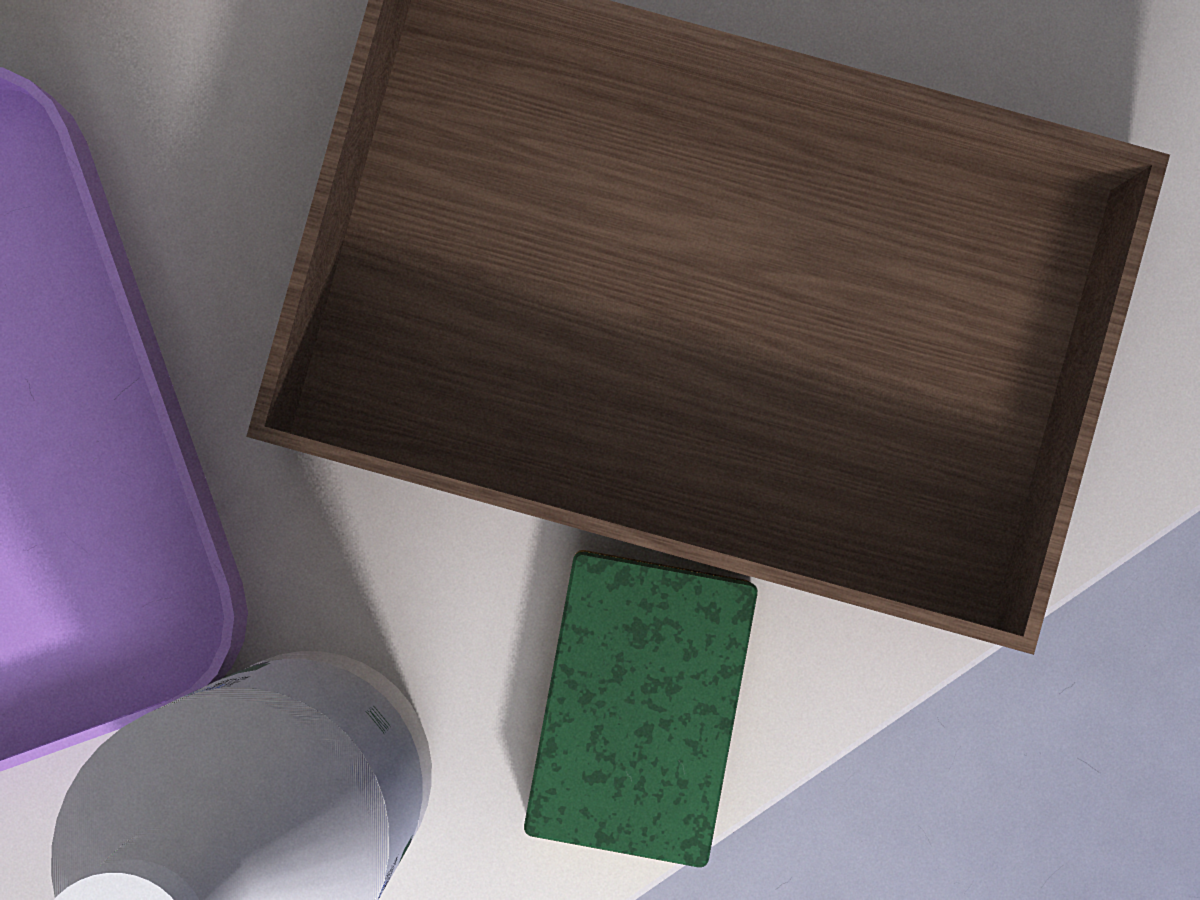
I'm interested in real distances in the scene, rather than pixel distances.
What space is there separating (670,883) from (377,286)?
68.3cm

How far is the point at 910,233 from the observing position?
0.753 metres

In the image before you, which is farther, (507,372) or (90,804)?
(507,372)

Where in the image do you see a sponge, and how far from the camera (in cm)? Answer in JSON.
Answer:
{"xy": [641, 708], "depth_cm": 72.3}

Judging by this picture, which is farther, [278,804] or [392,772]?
[392,772]

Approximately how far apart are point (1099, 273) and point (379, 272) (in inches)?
8.67

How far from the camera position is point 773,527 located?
29.57 inches

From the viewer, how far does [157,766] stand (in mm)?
541

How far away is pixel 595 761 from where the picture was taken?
72.3cm

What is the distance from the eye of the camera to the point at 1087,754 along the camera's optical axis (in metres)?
1.361

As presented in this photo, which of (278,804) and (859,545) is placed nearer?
(278,804)

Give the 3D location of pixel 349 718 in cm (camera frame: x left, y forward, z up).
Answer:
(6.5, 62.7, -6.9)

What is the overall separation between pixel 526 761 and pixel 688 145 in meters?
0.198

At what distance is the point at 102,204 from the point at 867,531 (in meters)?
0.256

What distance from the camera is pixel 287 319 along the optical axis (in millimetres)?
695

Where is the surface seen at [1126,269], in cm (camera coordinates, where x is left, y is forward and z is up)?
(-15.1, 69.5, 5.2)

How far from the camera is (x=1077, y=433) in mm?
696

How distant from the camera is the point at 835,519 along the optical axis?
2.464 feet
